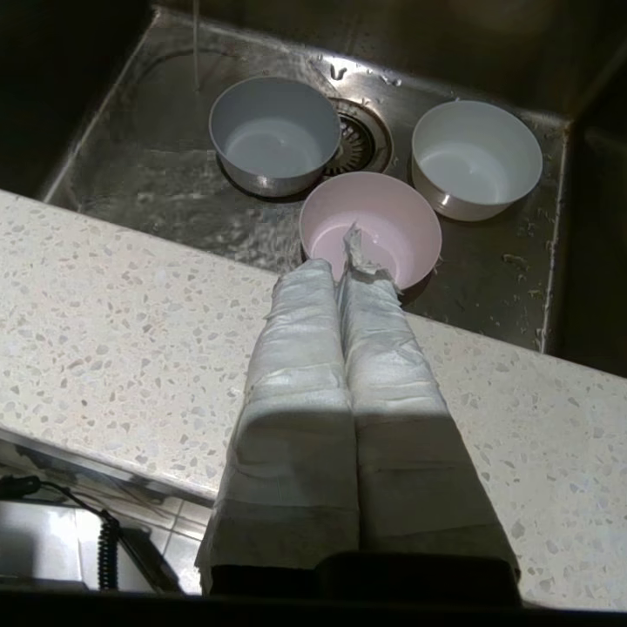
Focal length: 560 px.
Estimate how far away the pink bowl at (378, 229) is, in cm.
50.2
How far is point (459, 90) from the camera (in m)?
0.604
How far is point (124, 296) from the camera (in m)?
0.237
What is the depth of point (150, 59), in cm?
61.7
